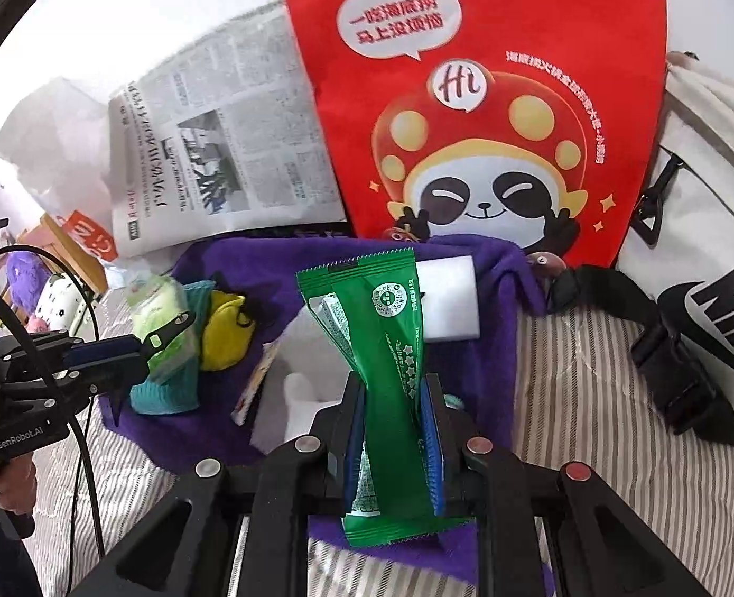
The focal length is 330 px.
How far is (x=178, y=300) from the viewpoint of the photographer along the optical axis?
0.746ft

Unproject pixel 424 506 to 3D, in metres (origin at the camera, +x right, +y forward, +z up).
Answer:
(0.018, 0.095, -0.072)

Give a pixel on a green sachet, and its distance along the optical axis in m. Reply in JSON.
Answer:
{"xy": [382, 342], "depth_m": 0.127}

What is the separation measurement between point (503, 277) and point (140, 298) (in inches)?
11.22

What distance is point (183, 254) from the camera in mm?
340

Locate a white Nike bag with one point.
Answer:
(725,278)

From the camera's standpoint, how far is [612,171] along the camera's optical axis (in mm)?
152

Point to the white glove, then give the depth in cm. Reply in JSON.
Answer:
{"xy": [303, 389], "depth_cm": 19.0}

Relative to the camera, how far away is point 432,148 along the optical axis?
19.5 centimetres

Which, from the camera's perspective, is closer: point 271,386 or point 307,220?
point 271,386

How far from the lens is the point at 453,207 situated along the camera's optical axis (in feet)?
0.725

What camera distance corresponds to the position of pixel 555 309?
217mm

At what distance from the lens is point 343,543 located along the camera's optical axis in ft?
0.419

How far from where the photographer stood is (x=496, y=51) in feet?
0.437

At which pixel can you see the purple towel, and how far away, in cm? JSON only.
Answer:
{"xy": [276, 268], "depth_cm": 30.0}

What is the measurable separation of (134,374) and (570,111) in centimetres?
29.9

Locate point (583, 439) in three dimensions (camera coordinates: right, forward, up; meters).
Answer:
(0.134, 0.158, -0.090)

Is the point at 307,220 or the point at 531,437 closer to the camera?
the point at 531,437

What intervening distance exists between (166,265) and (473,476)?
434 millimetres

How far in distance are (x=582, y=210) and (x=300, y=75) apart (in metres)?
0.219

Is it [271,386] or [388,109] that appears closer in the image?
[388,109]
